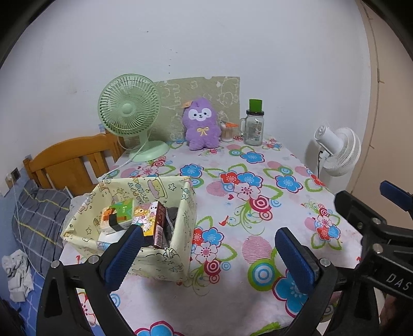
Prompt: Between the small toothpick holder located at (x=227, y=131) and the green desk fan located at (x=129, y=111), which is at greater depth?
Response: The small toothpick holder

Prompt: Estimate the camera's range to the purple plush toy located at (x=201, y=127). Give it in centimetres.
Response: 57.9 centimetres

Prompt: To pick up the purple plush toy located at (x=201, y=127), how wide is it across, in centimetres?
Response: 12.7 centimetres

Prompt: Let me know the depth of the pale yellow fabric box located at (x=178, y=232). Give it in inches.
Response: 7.2 inches

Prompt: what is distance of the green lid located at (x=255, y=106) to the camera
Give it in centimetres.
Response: 54.2 centimetres

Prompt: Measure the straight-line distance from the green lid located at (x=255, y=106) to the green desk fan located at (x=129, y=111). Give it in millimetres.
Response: 447 millimetres

